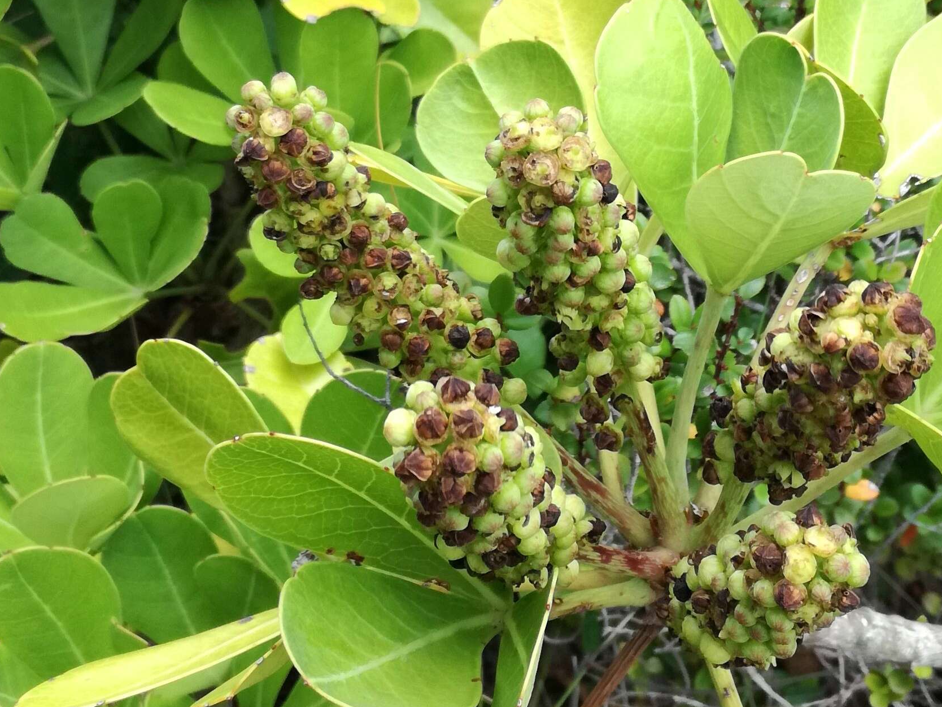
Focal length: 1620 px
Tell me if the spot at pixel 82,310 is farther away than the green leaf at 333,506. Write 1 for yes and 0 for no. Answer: 1
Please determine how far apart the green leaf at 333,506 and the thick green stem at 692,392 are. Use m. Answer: Around 0.110 m.
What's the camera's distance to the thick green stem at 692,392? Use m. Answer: Around 0.461 m.
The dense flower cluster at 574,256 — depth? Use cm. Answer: Around 41.2 cm.
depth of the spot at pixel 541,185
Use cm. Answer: Around 40.0 cm.
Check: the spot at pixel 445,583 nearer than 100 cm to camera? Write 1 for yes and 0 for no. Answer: 1
